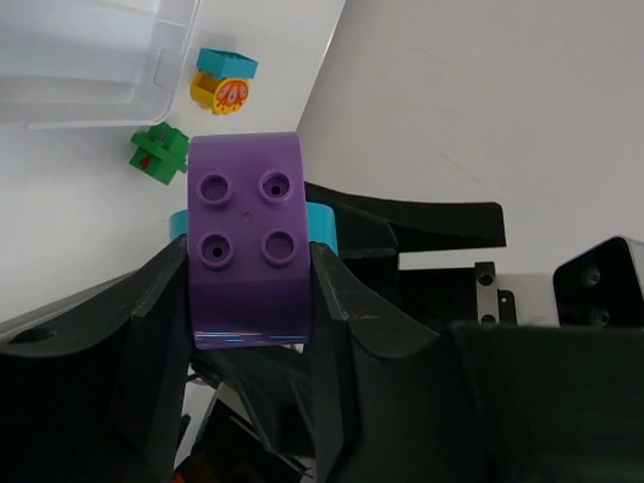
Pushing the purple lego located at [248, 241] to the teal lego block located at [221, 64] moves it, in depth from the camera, farther
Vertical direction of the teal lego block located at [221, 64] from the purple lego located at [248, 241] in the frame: up
